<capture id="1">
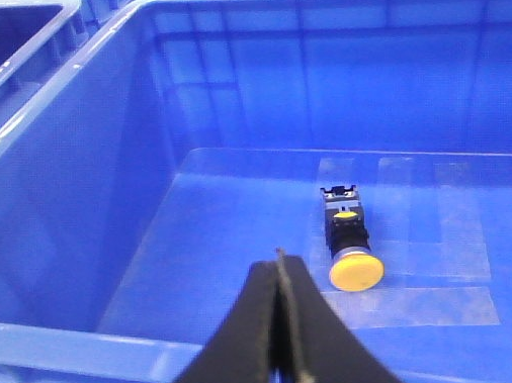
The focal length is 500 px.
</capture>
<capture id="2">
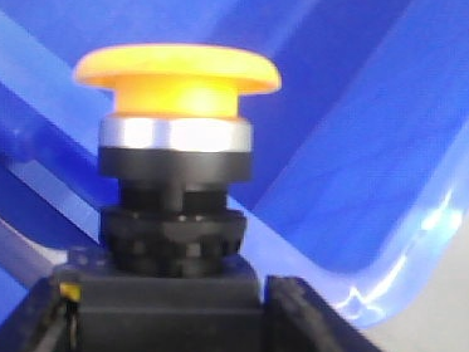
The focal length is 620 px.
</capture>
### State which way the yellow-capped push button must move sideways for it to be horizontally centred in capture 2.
right

